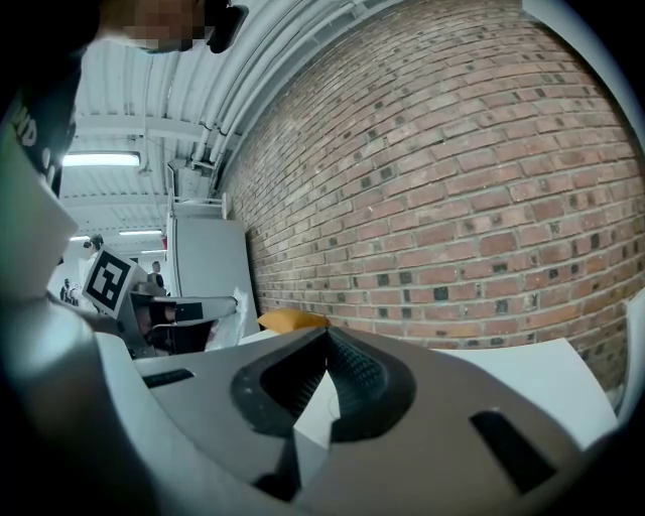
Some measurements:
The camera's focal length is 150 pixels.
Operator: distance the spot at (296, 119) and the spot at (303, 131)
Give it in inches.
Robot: 6.2
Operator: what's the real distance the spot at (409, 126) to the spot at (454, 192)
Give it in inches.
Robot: 10.8
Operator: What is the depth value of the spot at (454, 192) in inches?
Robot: 13.3
